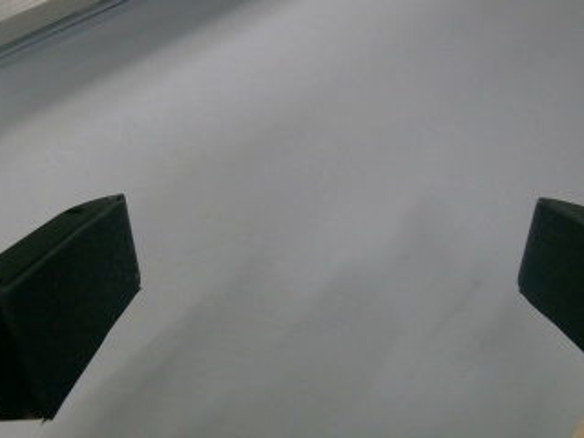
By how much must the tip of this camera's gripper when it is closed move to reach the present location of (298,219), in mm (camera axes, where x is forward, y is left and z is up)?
(31, 10, 2)

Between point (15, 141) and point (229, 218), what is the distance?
9.2cm

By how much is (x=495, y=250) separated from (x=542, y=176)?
0.139ft

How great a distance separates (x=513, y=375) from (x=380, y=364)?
4.1 cm

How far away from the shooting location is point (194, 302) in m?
0.128

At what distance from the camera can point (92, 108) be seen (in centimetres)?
16.5

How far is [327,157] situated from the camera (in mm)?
156

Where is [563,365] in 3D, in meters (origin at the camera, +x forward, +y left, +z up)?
(0.120, -0.084, -0.046)

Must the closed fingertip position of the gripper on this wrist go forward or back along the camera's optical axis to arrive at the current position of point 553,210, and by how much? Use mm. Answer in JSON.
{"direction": "back", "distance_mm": 29}

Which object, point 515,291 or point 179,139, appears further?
point 179,139

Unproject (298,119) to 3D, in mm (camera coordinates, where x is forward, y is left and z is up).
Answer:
(164, -3, 41)

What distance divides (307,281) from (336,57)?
109 mm

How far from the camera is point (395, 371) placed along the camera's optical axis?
0.119m

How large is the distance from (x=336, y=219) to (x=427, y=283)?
1.50 inches

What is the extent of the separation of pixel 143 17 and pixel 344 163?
0.125 m

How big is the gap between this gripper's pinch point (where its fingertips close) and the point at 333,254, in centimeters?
2.7

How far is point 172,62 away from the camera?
179mm

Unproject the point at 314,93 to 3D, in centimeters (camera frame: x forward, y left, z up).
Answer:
(17.1, -1.0, 5.4)

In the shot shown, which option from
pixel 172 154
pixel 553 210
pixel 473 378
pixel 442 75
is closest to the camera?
pixel 553 210

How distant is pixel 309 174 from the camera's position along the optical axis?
15.2 centimetres

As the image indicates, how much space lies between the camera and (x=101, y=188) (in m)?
0.147

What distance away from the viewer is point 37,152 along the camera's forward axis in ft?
0.507

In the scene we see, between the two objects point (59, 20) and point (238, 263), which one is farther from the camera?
point (59, 20)

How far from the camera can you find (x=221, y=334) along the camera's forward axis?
123mm

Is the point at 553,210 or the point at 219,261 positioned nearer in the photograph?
the point at 553,210

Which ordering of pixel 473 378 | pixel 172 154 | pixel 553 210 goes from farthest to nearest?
pixel 172 154 → pixel 473 378 → pixel 553 210

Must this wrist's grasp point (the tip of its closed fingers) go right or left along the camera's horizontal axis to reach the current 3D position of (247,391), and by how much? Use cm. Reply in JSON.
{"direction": "left", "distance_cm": 2.6}
